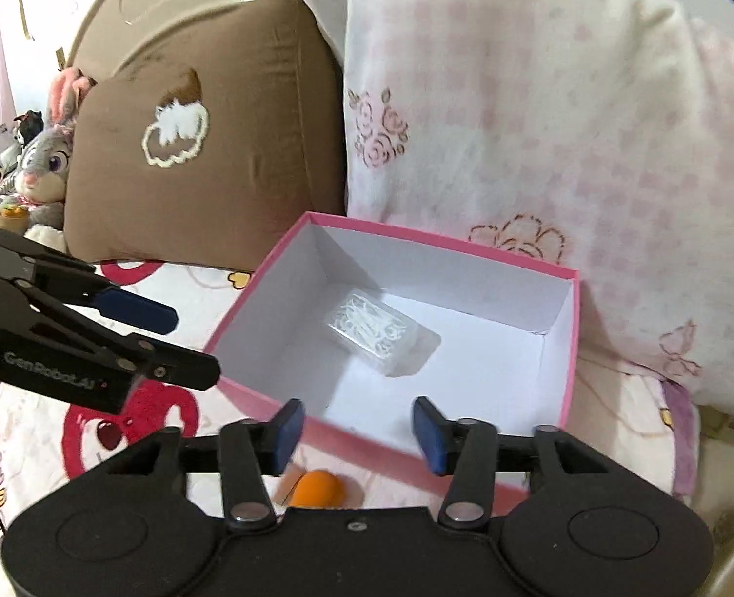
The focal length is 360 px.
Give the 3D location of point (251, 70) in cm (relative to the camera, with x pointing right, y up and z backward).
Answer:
(-11.5, 23.7, -30.8)

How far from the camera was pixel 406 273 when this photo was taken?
39.1 centimetres

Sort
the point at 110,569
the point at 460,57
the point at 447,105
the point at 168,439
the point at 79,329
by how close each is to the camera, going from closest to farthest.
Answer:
the point at 110,569, the point at 168,439, the point at 79,329, the point at 460,57, the point at 447,105

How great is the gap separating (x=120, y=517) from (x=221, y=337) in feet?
0.877

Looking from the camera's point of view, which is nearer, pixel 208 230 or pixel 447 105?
pixel 447 105

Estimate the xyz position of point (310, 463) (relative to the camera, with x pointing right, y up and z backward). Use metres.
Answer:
(-0.054, -0.156, -0.319)

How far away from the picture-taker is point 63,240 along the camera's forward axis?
1.788 feet

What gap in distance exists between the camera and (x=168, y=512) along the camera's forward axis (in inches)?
1.93

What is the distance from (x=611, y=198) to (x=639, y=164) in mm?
42

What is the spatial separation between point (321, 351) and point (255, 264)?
0.156 m

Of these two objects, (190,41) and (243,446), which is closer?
(243,446)

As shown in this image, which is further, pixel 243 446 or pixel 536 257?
pixel 536 257

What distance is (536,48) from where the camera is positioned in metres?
0.203

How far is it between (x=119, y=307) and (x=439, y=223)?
27.9cm

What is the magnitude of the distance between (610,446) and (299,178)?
0.421 meters

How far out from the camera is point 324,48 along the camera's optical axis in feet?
1.018

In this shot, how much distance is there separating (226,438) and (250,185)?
34.2 cm

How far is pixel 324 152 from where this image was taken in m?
0.369

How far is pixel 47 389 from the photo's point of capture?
8.1 cm

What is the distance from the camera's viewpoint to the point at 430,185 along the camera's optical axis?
31.8 cm

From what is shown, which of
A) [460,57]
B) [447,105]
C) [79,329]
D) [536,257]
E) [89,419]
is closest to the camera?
[79,329]

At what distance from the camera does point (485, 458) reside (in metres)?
0.075

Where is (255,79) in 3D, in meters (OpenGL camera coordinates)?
(-0.111, 0.226, -0.312)
